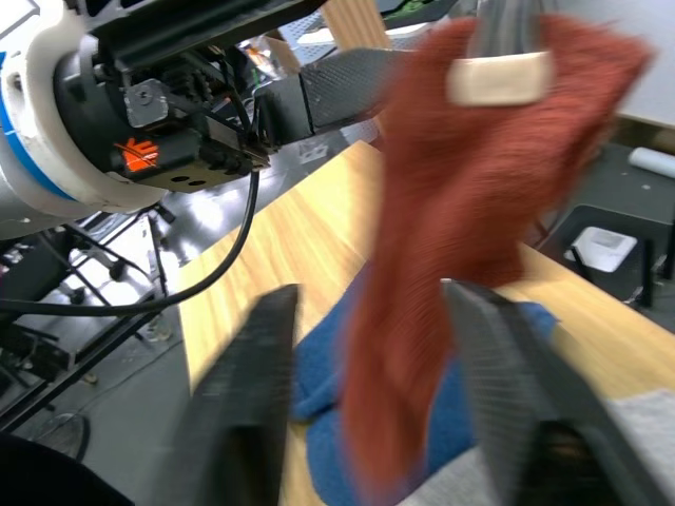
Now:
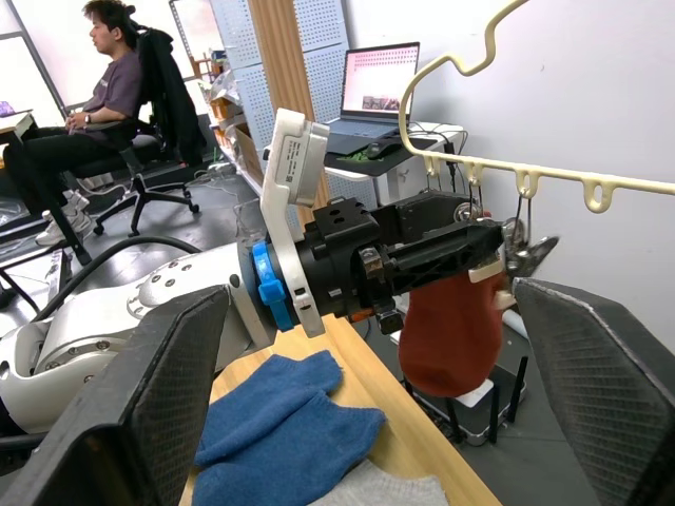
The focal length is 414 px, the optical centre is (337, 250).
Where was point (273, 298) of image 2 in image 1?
moved
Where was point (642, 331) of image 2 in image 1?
on the gripper
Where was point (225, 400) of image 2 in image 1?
[319, 329]
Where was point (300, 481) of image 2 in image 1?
[444, 422]
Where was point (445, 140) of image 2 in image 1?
out of view
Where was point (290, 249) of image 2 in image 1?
moved
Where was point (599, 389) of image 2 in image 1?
on the gripper
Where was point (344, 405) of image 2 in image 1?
hidden
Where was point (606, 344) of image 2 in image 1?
on the gripper
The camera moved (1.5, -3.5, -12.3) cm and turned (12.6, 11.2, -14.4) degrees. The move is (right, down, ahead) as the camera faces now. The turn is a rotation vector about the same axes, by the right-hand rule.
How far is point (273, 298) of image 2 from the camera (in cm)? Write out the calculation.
Same point in image 1: it moved, so can't triangulate
Depth ≈ 20.2 cm
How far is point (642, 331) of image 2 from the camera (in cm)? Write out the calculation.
Same point in image 1: it moves with the camera, so can't triangulate
Depth ≈ 7.1 cm
